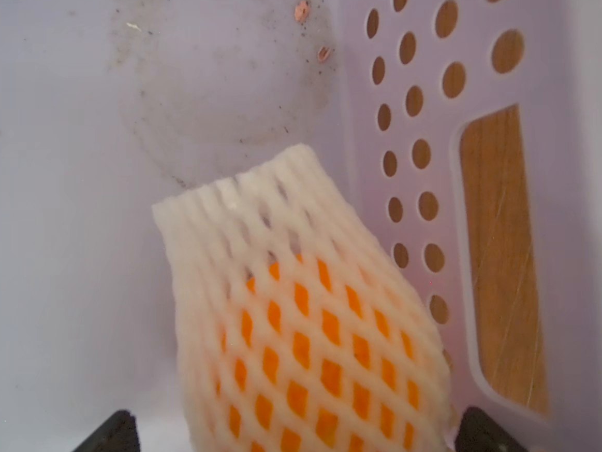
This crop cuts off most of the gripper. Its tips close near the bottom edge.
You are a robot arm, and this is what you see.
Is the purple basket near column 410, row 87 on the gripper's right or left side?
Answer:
I'm going with right.
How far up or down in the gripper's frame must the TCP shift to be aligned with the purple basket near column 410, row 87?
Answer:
Move 7.7 cm up.
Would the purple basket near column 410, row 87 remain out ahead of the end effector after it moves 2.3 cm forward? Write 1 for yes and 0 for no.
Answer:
1
